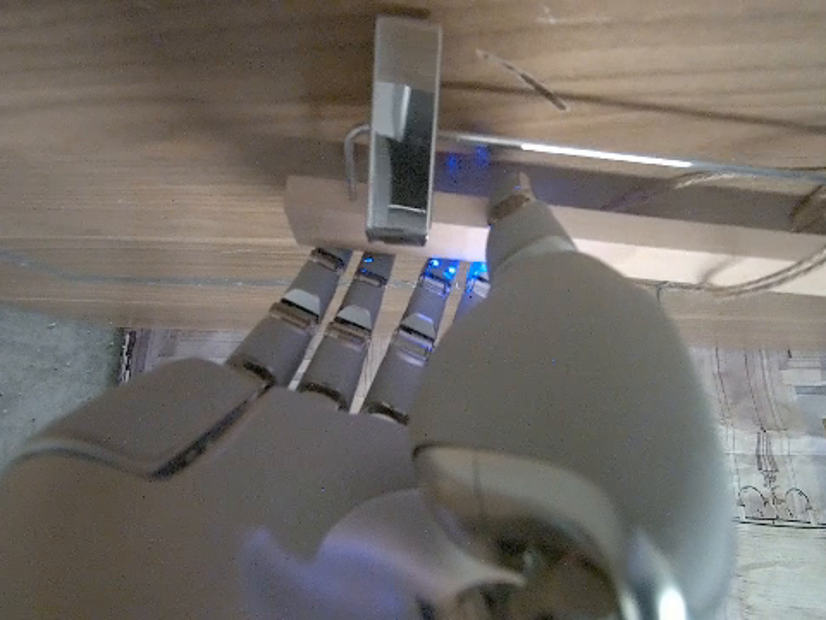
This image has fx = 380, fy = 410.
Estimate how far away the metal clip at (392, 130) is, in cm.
9.6
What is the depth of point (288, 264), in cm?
28.4
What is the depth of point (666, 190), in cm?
15.7
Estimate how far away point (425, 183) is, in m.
0.10
